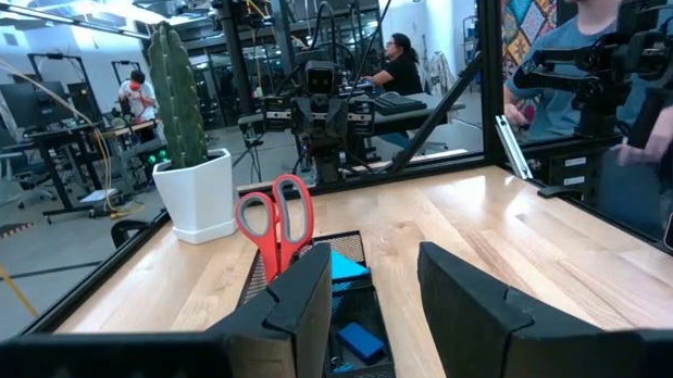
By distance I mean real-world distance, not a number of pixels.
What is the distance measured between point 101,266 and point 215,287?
236 millimetres

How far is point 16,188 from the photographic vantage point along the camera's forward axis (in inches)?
192.10

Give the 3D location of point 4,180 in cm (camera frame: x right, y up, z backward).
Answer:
(-454.8, 11.1, -479.2)

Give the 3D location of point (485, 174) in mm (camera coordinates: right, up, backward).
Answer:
(315, 31, -739)

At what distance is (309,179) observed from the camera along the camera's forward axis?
85.0 cm

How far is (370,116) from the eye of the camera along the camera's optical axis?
0.59m

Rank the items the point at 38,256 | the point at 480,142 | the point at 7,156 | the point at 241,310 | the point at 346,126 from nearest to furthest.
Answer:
the point at 241,310 → the point at 346,126 → the point at 480,142 → the point at 38,256 → the point at 7,156

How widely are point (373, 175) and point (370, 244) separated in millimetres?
299

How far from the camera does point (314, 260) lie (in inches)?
3.54

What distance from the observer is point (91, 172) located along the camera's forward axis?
4513 mm

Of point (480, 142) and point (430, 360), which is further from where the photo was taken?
point (480, 142)

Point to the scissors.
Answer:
(276, 222)

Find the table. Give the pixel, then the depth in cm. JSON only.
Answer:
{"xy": [456, 235], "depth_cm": 51.2}

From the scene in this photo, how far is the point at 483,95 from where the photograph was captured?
764 millimetres

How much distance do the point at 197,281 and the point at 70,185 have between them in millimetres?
5324

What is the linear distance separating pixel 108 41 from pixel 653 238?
6.22 metres

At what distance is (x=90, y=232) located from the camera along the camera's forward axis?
367.3 cm

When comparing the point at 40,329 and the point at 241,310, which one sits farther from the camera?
the point at 40,329

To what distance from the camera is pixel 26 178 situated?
488.9 cm
